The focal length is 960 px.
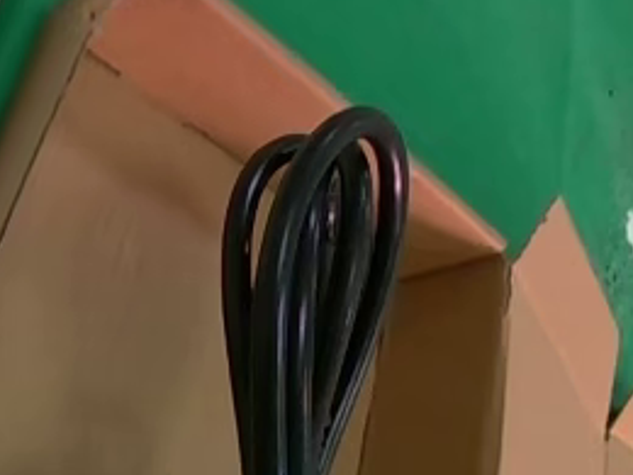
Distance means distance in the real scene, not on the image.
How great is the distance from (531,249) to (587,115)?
0.653 ft

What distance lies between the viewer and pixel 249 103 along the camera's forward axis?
0.29 meters

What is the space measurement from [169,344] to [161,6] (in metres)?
0.10

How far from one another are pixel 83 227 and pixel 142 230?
2.1 centimetres

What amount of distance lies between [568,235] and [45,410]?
24.3cm

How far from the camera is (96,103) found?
0.909ft

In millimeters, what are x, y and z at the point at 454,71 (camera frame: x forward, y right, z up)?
(441, 62, 76)

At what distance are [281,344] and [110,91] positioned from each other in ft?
0.52

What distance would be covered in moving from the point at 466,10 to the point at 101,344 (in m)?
0.27

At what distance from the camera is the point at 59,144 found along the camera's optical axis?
264 mm

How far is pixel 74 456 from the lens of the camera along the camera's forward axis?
0.833ft

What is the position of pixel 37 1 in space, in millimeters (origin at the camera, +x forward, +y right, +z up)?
(262, -79, 67)

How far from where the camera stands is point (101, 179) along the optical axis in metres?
0.28

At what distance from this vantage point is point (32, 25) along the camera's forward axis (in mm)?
259

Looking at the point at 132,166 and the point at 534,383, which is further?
the point at 534,383

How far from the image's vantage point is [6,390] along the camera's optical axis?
240mm

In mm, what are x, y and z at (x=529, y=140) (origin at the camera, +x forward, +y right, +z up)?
(483, 105, 49)

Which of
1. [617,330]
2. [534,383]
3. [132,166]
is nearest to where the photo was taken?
[132,166]

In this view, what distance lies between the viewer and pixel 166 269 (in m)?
0.29

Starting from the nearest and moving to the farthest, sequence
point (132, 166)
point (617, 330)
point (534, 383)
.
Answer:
point (132, 166), point (534, 383), point (617, 330)

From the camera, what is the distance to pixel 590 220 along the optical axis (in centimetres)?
52.0

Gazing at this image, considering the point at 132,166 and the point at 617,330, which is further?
the point at 617,330
